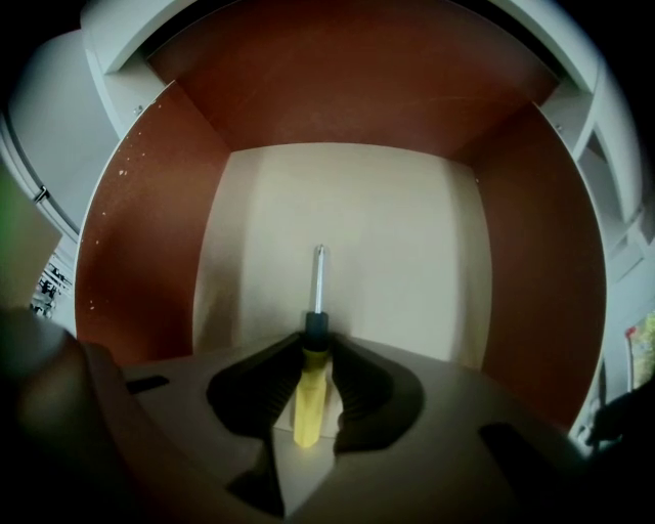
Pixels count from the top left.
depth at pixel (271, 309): 11 cm
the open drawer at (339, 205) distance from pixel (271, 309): 10 cm
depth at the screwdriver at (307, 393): 10 cm
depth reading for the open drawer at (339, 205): 12 cm
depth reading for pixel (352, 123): 11 cm
